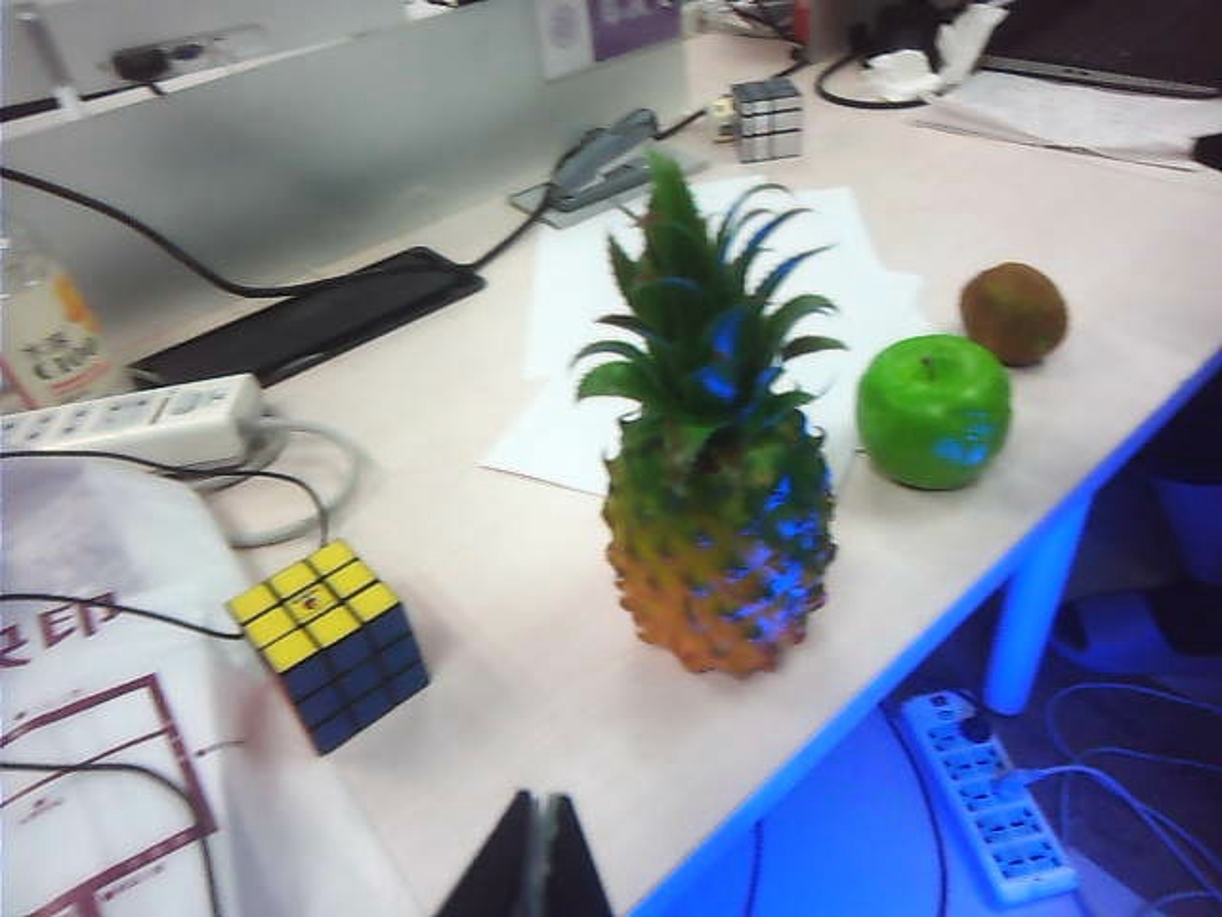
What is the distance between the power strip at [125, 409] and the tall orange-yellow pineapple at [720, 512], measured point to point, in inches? 16.1in
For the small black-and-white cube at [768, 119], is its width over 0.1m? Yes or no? no
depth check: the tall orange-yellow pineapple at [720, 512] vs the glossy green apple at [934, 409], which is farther the glossy green apple
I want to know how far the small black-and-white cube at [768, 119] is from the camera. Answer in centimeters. 83.0cm
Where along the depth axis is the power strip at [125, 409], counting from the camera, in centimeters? 54.2cm
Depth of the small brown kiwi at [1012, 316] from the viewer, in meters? 0.530m
